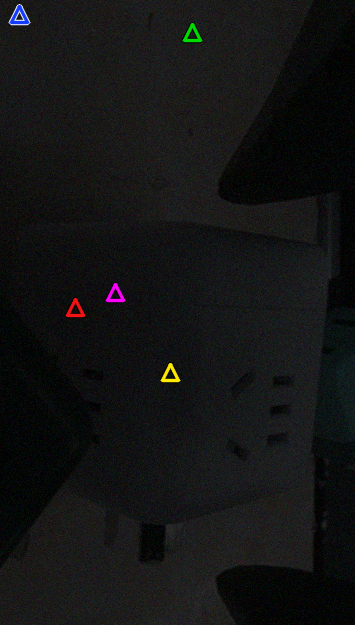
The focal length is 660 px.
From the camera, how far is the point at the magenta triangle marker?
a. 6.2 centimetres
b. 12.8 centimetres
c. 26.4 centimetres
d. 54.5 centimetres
b. 12.8 centimetres

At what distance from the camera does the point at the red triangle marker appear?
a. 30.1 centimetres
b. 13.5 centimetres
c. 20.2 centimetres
b. 13.5 centimetres

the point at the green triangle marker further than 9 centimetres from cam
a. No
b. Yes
b. Yes

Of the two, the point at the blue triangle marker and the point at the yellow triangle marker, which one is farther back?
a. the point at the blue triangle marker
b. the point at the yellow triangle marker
a. the point at the blue triangle marker

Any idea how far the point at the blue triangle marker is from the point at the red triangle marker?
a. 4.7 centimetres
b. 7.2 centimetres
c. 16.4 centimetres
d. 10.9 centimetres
b. 7.2 centimetres

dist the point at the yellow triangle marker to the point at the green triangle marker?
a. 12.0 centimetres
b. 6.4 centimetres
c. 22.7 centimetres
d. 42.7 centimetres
a. 12.0 centimetres

